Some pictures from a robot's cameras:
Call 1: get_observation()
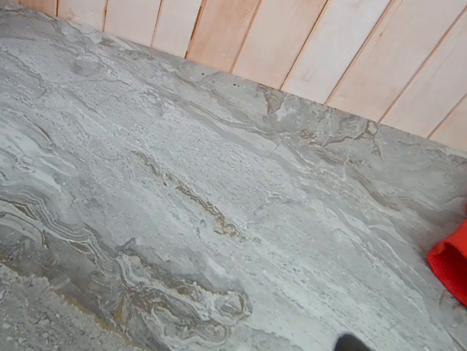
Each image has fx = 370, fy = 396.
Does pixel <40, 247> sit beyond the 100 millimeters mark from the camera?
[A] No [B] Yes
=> [B] Yes
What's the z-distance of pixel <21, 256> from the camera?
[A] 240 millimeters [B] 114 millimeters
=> [A] 240 millimeters
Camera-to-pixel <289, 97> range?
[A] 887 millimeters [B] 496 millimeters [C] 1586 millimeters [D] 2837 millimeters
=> [B] 496 millimeters
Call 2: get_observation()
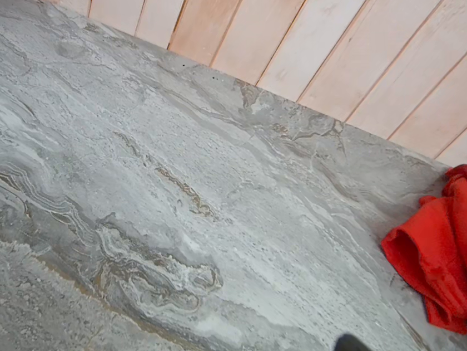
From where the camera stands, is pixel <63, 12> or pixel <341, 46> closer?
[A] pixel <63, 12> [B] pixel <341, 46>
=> [A] pixel <63, 12>
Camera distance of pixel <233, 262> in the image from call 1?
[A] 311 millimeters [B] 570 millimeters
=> [A] 311 millimeters
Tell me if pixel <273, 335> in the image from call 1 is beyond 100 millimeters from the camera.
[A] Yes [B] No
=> [A] Yes
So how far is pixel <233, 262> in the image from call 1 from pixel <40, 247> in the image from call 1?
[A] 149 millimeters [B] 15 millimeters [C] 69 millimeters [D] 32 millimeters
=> [A] 149 millimeters
